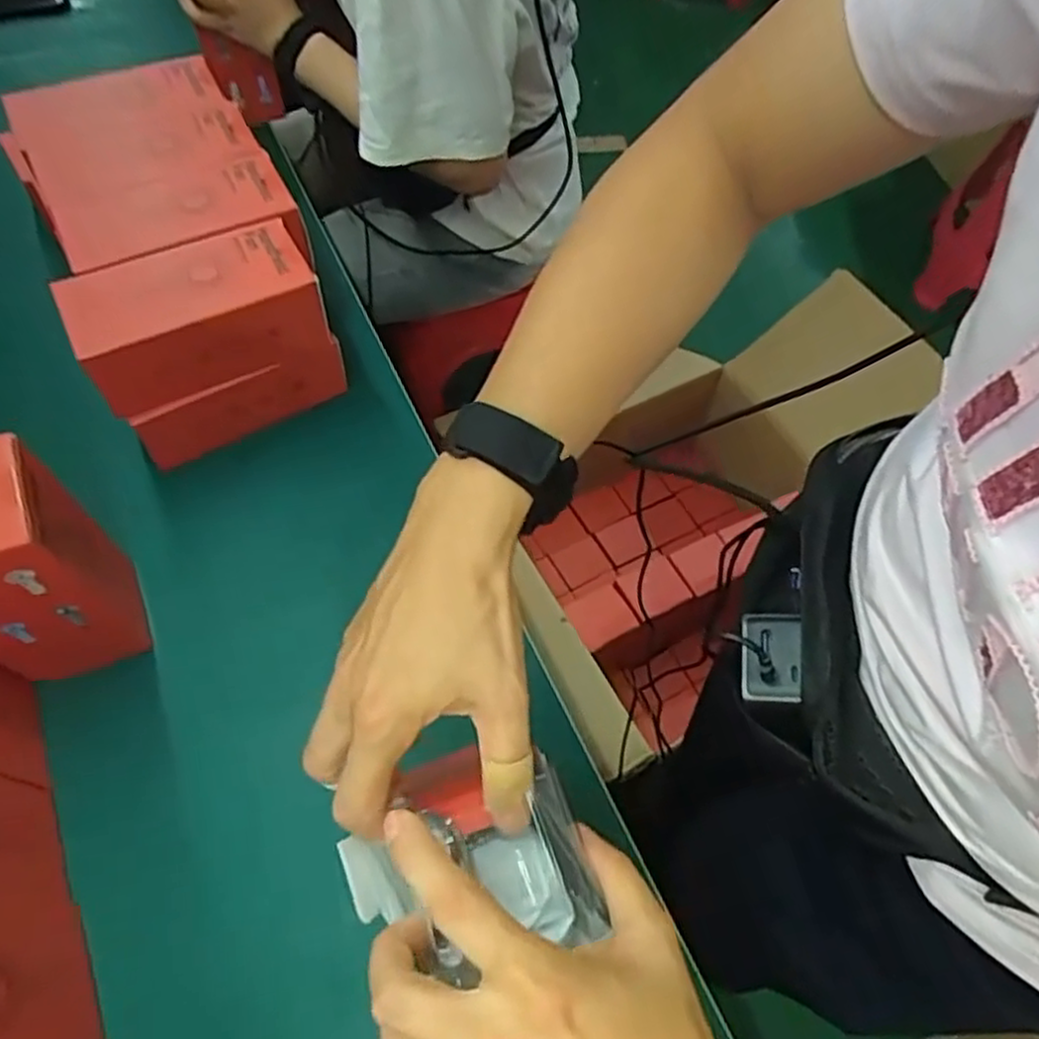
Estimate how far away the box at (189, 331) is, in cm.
59.2
